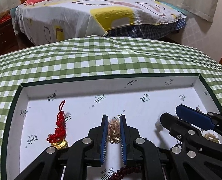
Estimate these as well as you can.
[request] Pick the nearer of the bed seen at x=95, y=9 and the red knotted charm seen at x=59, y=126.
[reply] red knotted charm
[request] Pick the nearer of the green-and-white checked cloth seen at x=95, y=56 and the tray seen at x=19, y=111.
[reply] tray
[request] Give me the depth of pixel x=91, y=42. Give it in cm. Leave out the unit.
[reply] 30.7
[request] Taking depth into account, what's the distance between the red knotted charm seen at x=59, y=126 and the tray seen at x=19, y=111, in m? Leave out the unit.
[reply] 0.071
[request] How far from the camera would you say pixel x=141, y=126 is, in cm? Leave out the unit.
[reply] 15.1
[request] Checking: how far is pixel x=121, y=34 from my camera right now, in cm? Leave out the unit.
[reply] 44.8
